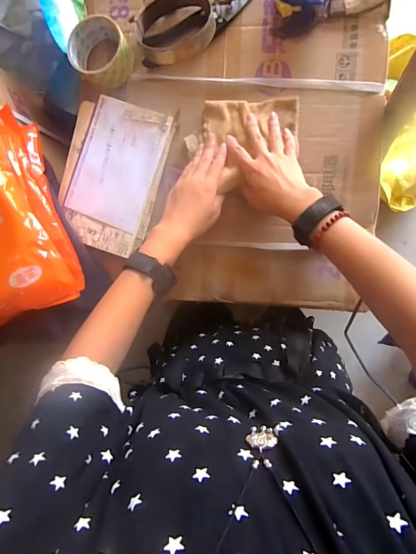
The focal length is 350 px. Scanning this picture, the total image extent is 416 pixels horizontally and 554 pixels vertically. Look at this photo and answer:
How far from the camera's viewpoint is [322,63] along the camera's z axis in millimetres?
490

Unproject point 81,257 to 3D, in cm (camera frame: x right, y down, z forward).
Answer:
(-19.6, -3.1, 54.2)

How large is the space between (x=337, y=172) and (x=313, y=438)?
1.236 ft

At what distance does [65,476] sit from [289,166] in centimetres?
40.2

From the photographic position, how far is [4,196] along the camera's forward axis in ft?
1.432

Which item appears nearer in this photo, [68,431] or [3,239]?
[68,431]

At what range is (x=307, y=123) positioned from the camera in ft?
1.620

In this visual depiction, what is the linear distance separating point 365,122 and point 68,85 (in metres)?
0.542

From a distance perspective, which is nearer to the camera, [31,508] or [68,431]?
[31,508]

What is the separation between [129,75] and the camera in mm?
524

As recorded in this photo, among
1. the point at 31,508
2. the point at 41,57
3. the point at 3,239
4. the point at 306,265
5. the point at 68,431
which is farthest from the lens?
the point at 41,57

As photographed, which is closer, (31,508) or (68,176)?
(31,508)

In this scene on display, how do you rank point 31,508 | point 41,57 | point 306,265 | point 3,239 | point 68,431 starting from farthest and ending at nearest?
point 41,57 > point 306,265 > point 3,239 > point 68,431 > point 31,508

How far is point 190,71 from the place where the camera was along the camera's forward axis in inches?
20.41

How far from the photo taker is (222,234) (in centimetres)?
56.4

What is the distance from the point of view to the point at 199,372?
1.486 feet

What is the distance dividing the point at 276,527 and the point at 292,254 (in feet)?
1.208

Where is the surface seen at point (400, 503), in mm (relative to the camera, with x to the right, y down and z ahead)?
(110, 129, 200)

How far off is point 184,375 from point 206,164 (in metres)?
0.290

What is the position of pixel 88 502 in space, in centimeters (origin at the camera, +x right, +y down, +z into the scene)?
(-7.9, 15.0, 23.2)

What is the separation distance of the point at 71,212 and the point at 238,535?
0.480 metres

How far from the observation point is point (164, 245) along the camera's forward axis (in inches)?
17.18

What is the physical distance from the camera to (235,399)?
1.149ft
